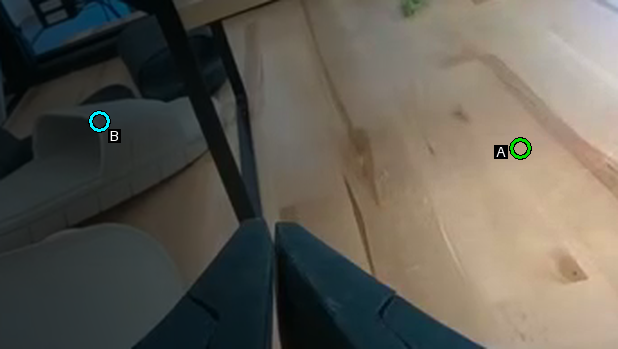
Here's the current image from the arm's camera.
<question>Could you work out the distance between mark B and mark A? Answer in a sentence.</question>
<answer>The straight-line distance between mark B and mark A is 261 mm.</answer>
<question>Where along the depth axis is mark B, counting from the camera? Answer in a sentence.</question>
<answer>Mark B is at a depth of 376 mm.</answer>
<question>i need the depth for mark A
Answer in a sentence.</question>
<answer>The scene depth at mark A is 356 mm.</answer>
